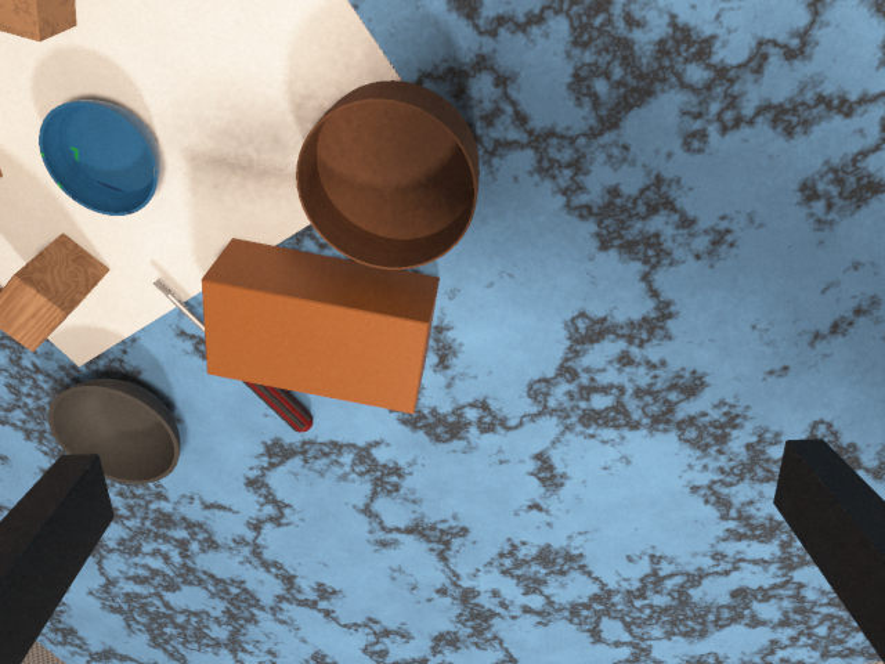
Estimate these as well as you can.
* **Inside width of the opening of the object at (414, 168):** 80 millimetres
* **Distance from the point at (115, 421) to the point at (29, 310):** 127 millimetres
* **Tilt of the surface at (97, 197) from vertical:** 19 degrees
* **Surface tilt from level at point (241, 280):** 89 degrees
